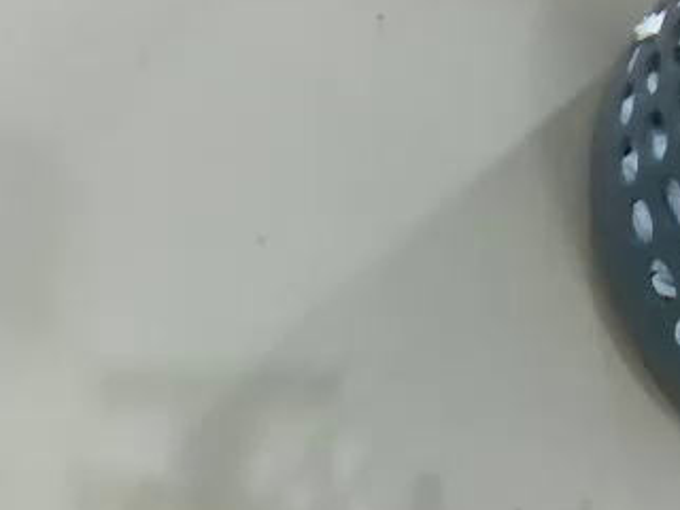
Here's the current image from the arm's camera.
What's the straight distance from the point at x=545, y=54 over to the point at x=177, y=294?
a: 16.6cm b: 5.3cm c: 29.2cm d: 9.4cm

a

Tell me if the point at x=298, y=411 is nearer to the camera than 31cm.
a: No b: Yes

b

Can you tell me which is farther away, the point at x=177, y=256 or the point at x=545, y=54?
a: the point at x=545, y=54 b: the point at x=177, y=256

a

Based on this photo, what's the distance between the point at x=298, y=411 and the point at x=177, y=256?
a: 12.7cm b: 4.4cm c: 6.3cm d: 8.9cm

c

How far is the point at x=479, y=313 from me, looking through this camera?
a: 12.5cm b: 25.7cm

b

